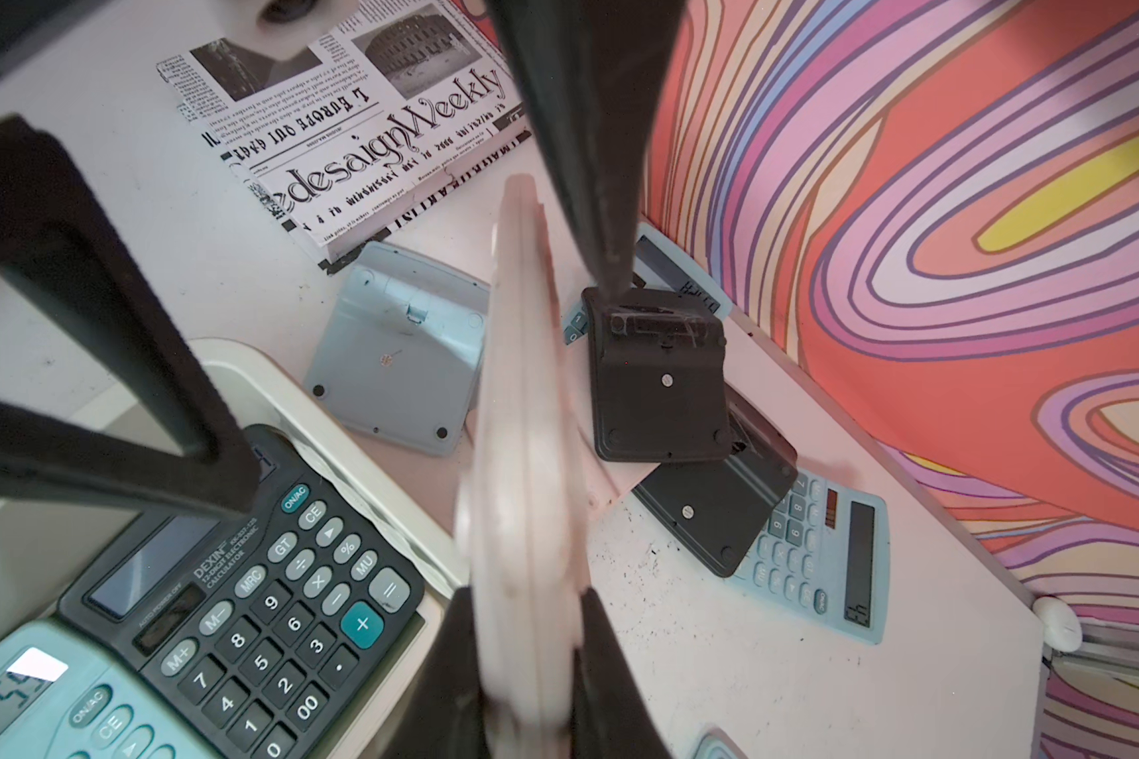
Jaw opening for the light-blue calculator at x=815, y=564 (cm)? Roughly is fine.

11 cm.

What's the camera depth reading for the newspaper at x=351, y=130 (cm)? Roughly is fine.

36 cm.

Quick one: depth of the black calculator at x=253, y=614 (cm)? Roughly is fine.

24 cm.

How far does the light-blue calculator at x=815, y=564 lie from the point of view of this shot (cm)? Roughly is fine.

39 cm.

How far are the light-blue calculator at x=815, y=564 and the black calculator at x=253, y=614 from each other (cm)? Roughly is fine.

43 cm.

